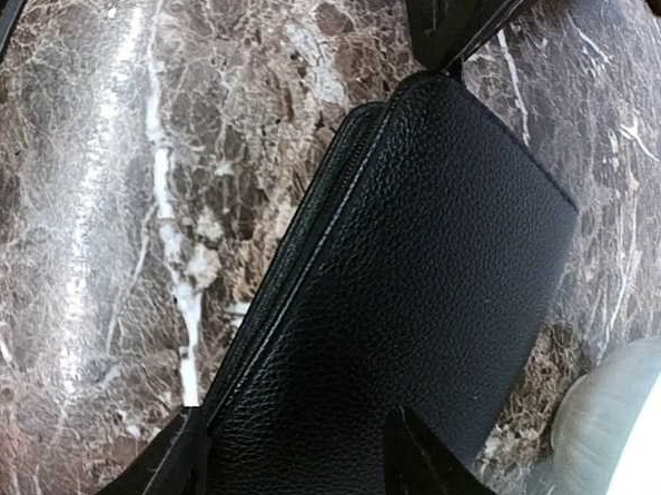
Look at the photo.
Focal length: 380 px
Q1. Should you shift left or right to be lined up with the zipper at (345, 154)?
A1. right

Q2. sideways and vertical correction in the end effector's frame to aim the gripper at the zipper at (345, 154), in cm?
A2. 1.4 right, 6.1 up

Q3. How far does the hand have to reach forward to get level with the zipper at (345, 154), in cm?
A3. 4.6

